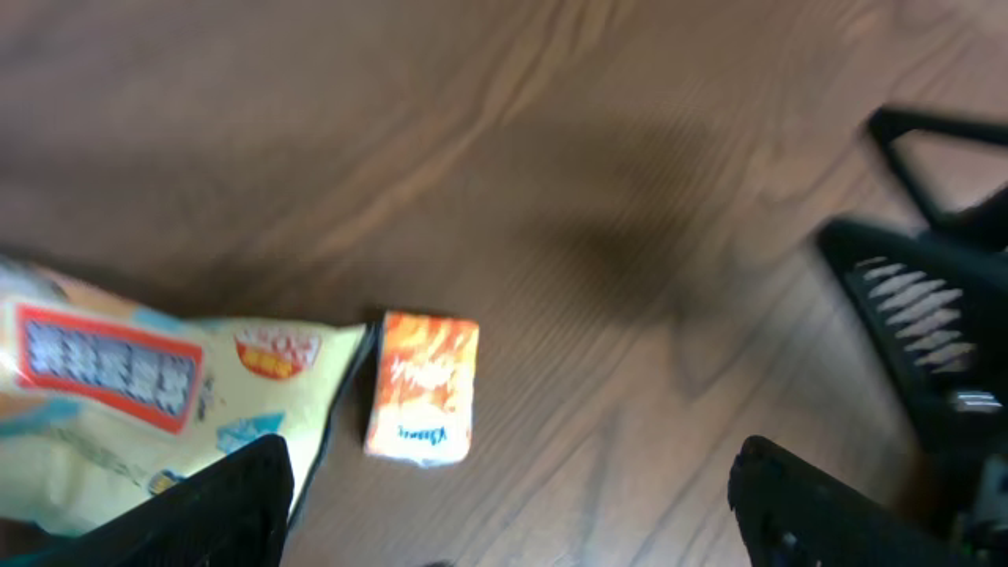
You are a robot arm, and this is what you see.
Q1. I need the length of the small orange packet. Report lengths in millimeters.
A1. Probably 74 millimeters.

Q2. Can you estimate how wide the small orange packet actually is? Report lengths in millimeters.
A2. The small orange packet: about 49 millimeters.

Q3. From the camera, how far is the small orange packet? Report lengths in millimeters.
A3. Estimated at 260 millimeters.

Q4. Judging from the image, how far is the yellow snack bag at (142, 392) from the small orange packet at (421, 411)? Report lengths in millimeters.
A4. About 125 millimeters, straight-line.

